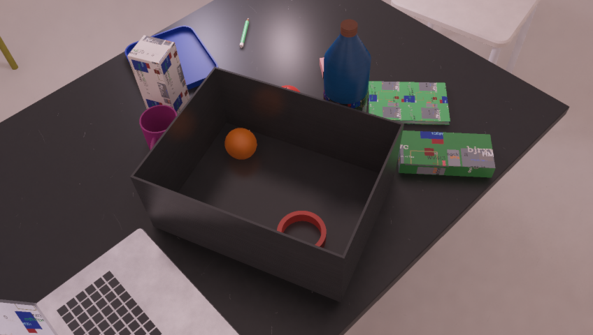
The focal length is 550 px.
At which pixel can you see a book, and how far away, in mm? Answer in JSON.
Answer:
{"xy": [410, 102], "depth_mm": 1260}

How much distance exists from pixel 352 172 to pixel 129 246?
0.469 meters

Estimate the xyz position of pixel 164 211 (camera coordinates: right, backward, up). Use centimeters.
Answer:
(-24.2, -101.5, -8.0)

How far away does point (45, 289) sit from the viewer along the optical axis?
1.026 m

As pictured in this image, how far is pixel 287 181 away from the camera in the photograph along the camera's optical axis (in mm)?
1150

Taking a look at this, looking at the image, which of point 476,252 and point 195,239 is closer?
point 195,239

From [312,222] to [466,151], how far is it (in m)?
0.354

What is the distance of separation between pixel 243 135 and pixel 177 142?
139 mm

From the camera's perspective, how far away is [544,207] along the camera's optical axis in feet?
6.406

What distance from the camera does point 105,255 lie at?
1052mm

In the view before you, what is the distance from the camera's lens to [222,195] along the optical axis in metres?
1.136

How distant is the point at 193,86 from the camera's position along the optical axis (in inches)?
52.17

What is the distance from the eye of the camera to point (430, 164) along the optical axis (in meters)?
1.126

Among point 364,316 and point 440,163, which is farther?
point 364,316

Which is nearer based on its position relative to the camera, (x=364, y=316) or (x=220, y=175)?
(x=220, y=175)

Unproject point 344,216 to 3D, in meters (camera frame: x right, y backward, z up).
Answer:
(0.095, -1.095, -0.098)

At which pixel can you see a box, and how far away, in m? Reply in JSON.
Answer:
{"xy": [159, 73], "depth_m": 1.114}

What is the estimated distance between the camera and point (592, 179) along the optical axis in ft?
6.621

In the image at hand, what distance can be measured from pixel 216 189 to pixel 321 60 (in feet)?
1.396
